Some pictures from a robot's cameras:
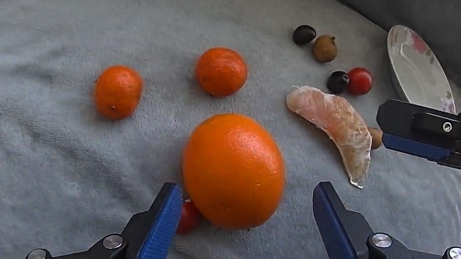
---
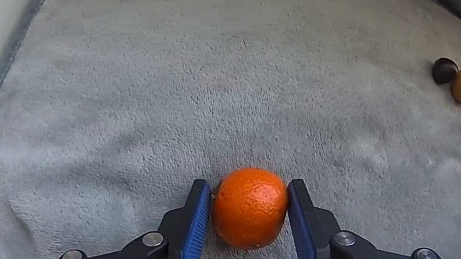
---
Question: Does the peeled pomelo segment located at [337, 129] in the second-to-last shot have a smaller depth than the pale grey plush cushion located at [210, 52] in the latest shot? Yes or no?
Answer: No.

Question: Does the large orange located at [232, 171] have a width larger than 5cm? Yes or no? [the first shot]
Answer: Yes.

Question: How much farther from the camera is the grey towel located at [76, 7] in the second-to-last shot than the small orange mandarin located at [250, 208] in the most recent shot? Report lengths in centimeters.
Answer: 9.0cm.

